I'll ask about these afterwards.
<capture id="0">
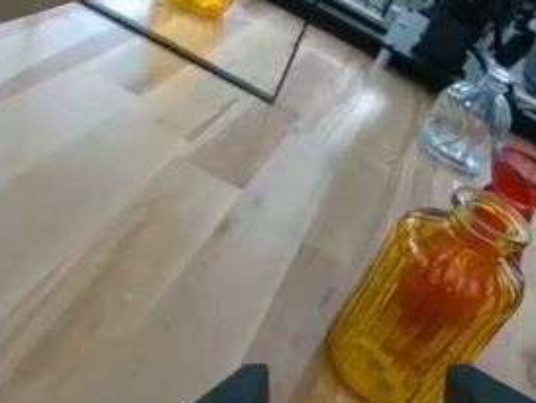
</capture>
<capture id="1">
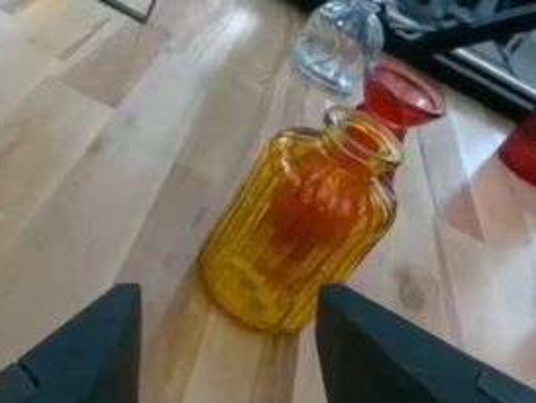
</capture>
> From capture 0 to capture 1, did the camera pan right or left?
Right
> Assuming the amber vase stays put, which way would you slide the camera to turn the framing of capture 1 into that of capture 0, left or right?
Left
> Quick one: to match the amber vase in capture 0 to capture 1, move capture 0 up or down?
Up
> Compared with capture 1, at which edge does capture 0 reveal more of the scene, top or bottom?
Top
